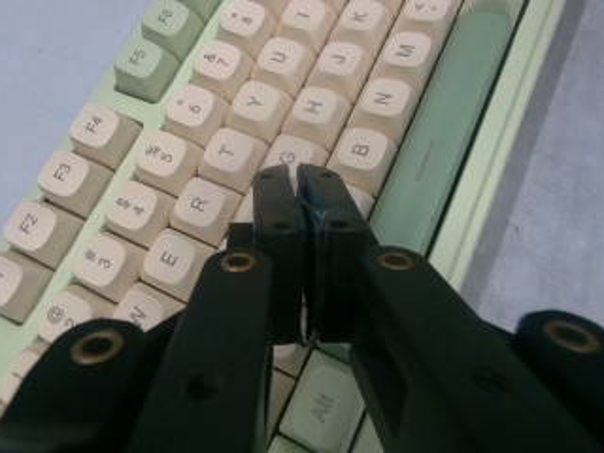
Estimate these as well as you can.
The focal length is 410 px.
Query: In the actual world, the spot at pixel <378, 387> is how far from the spot at pixel <48, 146>?
Result: 18.2 cm.
Query: Tell me the distance between the camera and the spot at pixel <587, 195>.
Result: 13.7 cm.
Query: Please identify which of the spot at pixel <378, 387> and the spot at pixel <191, 233> is nearest the camera.
Result: The spot at pixel <378, 387>.
Query: What's the distance to the spot at pixel <48, 146> from the camera position?
Result: 18.1 cm.
Query: From this vantage point, how far off is the spot at pixel <308, 369>?
Result: 10.6 cm.
Query: Report the depth value at the spot at pixel <455, 112>.
Result: 12.3 cm.
Query: dist the spot at pixel <308, 369> to the spot at pixel <587, 195>?
Result: 10.6 cm.
